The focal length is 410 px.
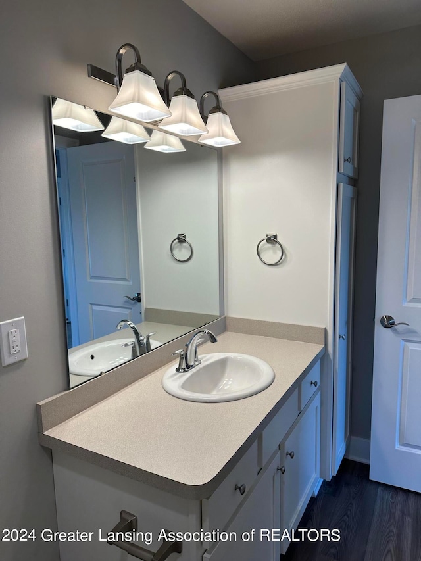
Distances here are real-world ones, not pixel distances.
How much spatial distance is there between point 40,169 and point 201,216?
989mm

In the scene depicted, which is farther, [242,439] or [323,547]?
[323,547]

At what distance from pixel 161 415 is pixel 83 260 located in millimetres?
582

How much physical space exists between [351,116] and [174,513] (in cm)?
197

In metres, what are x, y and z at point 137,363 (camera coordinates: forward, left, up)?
(1.63, 0.29, -0.33)

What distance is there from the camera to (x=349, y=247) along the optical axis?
226 cm

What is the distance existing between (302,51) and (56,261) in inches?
77.8

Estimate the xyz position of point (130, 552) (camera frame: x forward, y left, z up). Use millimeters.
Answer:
(1133, 220, -748)

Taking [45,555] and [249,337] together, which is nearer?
[45,555]

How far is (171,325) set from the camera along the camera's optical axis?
190 cm

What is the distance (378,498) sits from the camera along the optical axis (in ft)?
7.10

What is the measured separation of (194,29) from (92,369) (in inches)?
63.5

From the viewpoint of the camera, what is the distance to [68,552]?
133 cm

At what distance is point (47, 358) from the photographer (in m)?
1.29

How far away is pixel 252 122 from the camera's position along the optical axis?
6.92 feet

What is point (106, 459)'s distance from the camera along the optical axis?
3.69 feet

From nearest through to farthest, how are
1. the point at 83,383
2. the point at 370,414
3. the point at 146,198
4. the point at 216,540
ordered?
the point at 216,540 < the point at 83,383 < the point at 146,198 < the point at 370,414

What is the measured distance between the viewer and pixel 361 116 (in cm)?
231

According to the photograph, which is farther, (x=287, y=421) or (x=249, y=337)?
(x=249, y=337)

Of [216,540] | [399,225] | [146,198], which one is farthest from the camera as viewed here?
[399,225]

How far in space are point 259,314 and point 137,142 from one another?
1.11 metres

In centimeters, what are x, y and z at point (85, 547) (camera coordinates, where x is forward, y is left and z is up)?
(129, 39, -83)

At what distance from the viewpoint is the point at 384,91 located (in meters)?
2.24
